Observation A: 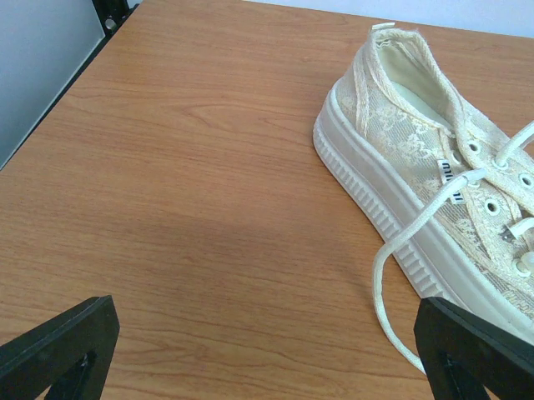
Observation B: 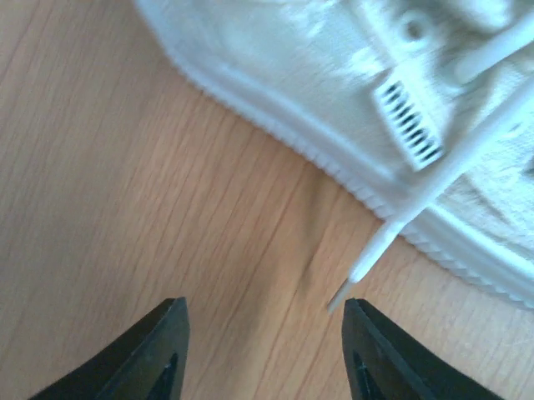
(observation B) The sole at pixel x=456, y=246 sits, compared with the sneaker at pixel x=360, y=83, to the right in the photo.
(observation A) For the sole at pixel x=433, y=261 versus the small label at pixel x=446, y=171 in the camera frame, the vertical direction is down.
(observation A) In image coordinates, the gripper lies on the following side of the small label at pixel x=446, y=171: left.
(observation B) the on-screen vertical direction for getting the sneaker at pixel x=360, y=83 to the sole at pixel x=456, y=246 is down
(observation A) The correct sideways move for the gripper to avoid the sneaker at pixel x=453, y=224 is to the left.
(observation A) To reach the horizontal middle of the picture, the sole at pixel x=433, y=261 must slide left.
